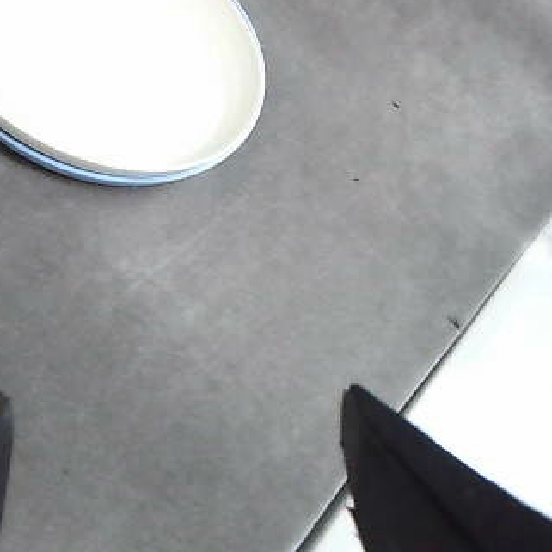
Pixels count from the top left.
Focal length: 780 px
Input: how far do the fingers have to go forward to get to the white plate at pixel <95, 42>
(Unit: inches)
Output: 15.0
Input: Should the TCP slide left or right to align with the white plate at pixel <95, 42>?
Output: left
